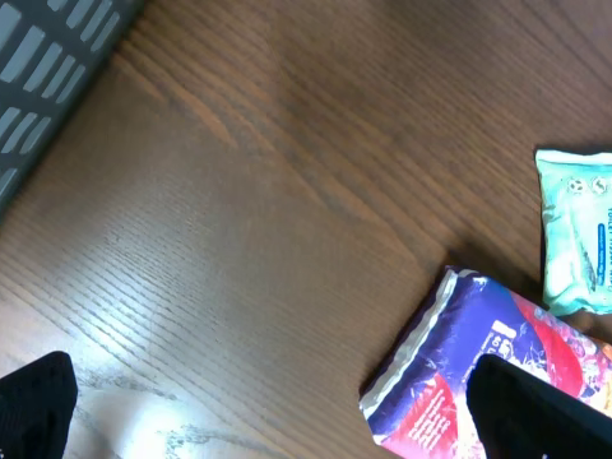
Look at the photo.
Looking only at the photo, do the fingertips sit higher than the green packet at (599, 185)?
no

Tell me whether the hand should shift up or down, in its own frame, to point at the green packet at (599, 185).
down

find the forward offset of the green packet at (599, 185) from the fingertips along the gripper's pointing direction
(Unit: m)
0.206

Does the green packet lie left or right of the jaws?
right

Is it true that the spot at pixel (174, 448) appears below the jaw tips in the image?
yes

